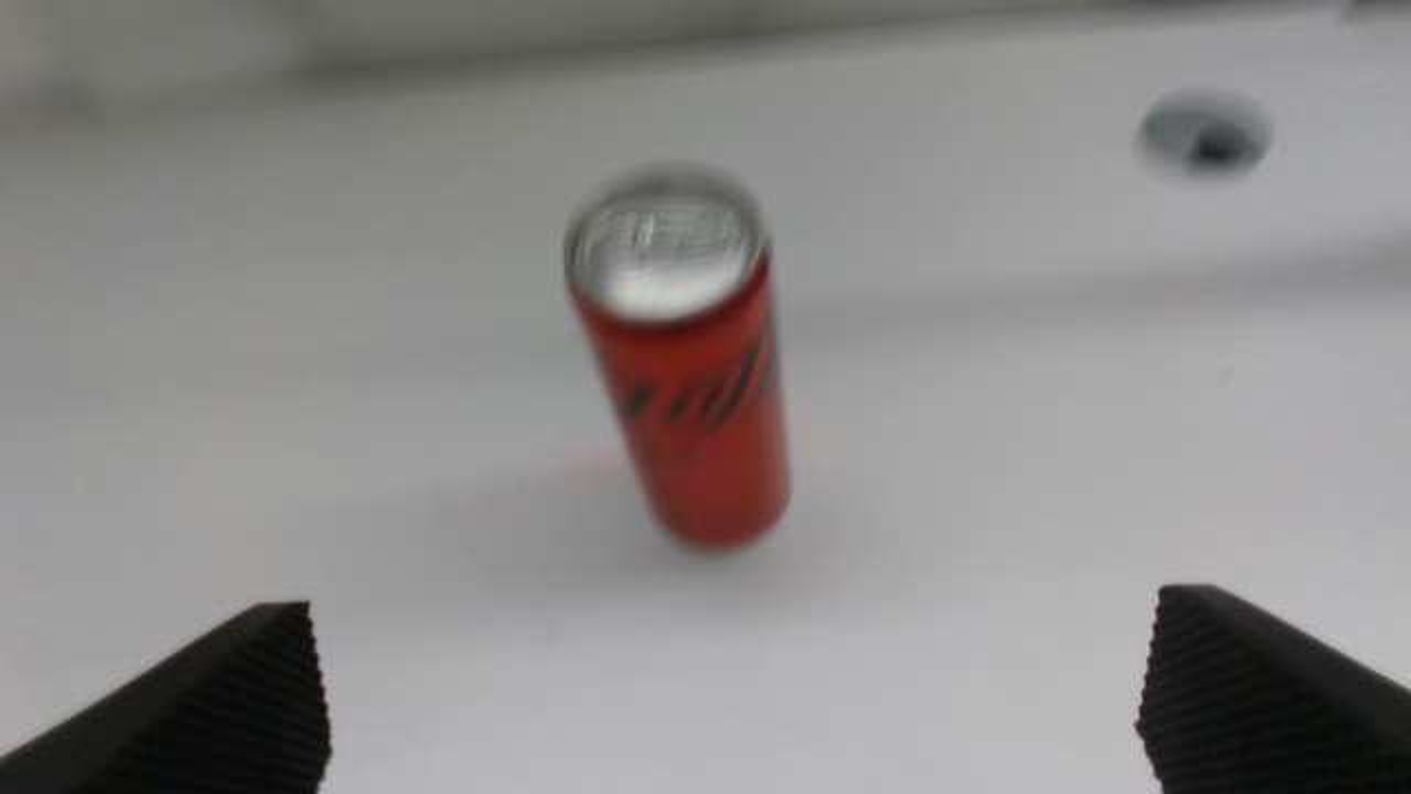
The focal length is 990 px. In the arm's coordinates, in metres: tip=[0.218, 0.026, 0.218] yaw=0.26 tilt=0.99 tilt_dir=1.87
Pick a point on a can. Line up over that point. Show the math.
Can: pixel (686, 351)
Going straight down, the gripper lands: below the picture
Gap right in the picture ≈ -0.016 m
Gap up in the picture ≈ 0.113 m
Picture right, in the arm's axes = (cos(yaw), sin(yaw)) = (cos(0.26), sin(0.26)) = (0.966, 0.257)
Picture up, in the arm's axes = (-sin(yaw), cos(yaw)) = (-0.257, 0.966)
Move = gap right · picture right + gap up · picture up = -0.016 · (0.966, 0.257) + 0.113 · (-0.257, 0.966) = (-0.044, 0.105) m
Goal = tip + move = (0.218, 0.026) + (-0.044, 0.105) = (0.174, 0.131) m
Length of the move = √((-0.044)² + 0.105²) = 0.114 m
Lined up before the move (within 0.02 m)? 0.114 ≥ 0.02, so no
